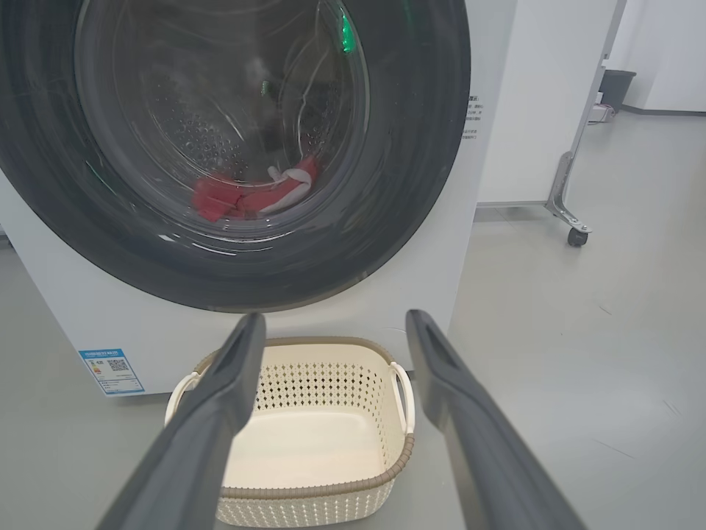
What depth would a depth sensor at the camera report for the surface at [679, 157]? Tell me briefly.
166.0 centimetres.
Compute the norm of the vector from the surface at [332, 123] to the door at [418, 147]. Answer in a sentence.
It comes to 10.3 centimetres.
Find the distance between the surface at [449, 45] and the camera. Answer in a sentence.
I'd say 28.8 centimetres.
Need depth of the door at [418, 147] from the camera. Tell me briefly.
Estimated at 33.9 centimetres.
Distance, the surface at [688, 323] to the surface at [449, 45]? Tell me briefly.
~79.9 centimetres
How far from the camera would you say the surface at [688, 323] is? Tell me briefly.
Looks like 74.1 centimetres.
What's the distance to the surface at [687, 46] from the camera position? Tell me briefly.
Roughly 215.7 centimetres.
